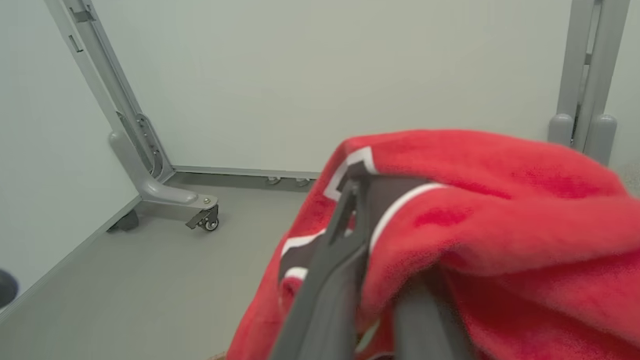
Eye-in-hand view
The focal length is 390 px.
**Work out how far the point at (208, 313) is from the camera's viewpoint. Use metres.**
0.765m

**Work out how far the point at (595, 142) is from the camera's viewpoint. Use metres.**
0.631m

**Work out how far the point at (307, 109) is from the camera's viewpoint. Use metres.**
0.827m

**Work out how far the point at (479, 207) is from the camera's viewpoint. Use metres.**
0.072m

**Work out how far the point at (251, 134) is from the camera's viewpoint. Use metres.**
0.928m

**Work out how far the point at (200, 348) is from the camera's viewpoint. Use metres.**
0.705m

